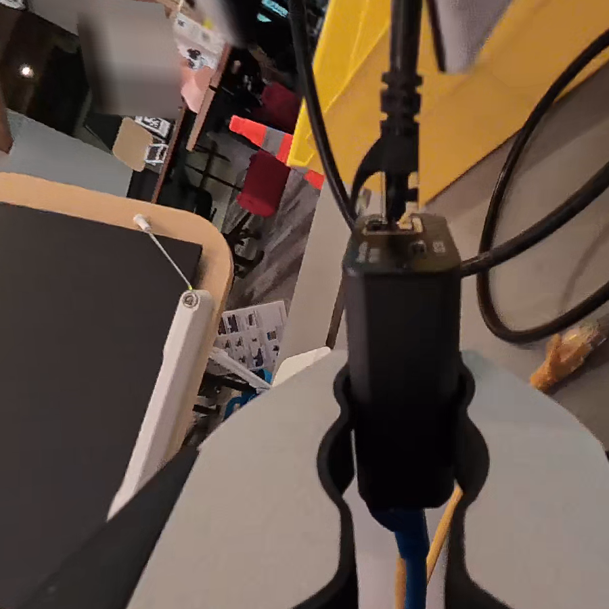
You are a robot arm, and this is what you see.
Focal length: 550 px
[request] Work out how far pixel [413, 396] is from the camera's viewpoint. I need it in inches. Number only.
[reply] 3.9
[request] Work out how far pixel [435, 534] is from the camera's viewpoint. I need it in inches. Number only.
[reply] 10.5
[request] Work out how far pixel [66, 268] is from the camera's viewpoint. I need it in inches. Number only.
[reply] 18.5
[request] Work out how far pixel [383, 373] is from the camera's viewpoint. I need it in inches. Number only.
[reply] 3.9
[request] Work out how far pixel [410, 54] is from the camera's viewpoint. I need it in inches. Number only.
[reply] 4.5
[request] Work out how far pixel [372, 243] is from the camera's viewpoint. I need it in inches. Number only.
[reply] 4.1
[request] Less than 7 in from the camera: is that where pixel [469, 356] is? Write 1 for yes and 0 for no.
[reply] 1
